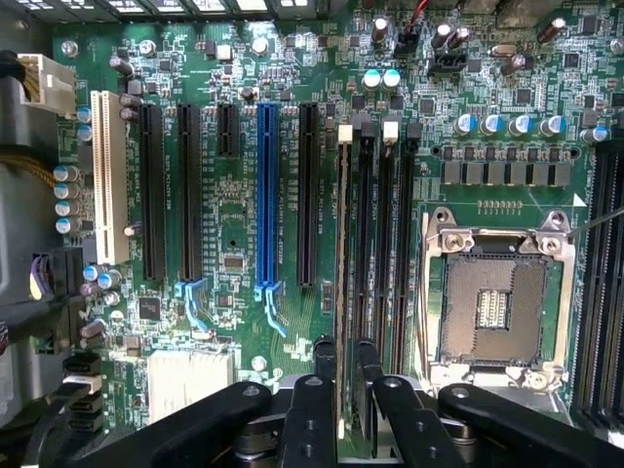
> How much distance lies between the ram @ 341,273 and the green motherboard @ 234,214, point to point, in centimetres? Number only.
6.4
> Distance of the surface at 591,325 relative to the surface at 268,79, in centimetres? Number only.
20.5
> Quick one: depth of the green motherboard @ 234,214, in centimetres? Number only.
20.2
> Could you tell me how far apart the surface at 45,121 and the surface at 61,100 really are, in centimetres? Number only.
1.8
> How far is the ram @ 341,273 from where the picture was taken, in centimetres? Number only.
19.8
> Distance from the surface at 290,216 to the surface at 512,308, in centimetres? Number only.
12.3
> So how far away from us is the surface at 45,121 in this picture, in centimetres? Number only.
19.8
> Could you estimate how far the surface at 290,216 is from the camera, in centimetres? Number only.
19.9
